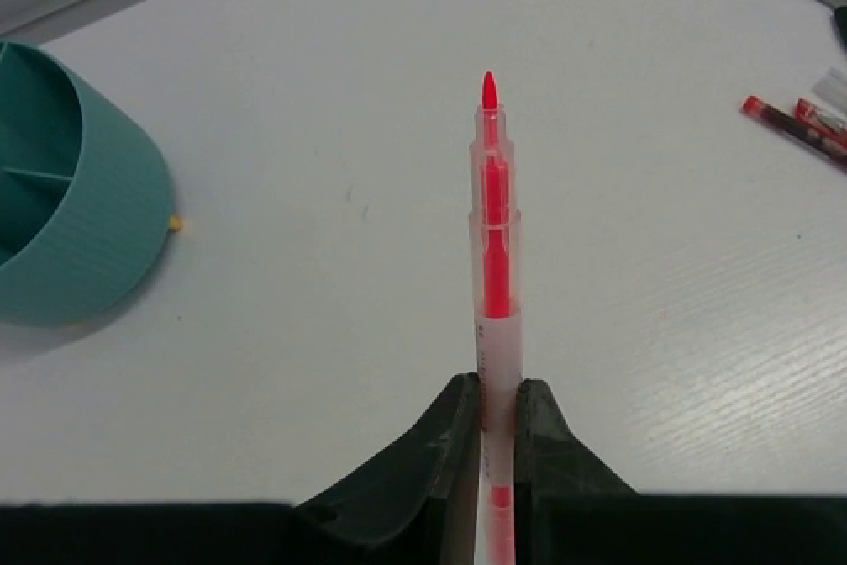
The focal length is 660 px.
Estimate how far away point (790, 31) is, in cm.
39.9
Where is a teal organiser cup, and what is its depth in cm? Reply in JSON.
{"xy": [76, 185], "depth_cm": 32.5}
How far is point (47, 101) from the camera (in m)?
0.373
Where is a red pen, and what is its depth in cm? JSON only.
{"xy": [503, 387], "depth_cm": 14.3}
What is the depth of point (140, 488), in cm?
37.8
